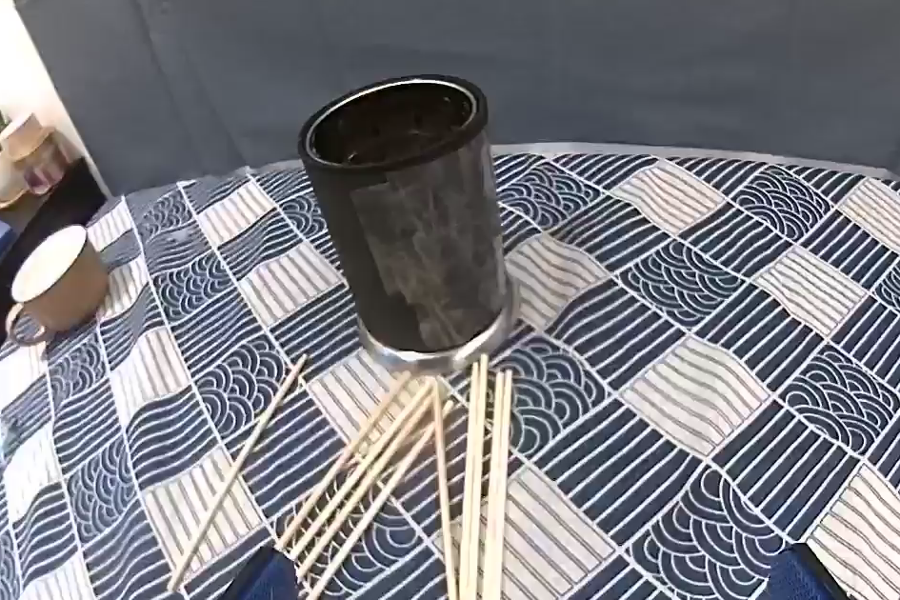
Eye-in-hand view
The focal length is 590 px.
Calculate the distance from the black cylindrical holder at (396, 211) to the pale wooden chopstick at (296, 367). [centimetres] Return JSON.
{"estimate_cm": 16.9}
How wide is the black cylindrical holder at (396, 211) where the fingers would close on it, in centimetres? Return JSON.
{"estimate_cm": 9.8}
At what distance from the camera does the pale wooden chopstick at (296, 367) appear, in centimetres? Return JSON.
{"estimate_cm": 40.5}
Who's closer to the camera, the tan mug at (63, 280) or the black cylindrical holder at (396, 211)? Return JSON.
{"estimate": "black cylindrical holder"}
